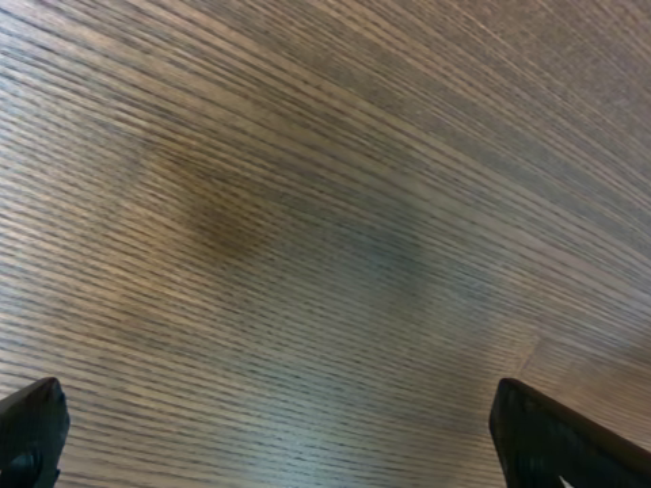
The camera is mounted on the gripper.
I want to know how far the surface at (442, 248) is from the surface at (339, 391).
About 59mm.
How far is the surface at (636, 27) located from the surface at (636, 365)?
About 148mm.
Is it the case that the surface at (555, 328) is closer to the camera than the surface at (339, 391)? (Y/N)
N.
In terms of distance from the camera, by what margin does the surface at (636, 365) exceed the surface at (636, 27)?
About 62mm.
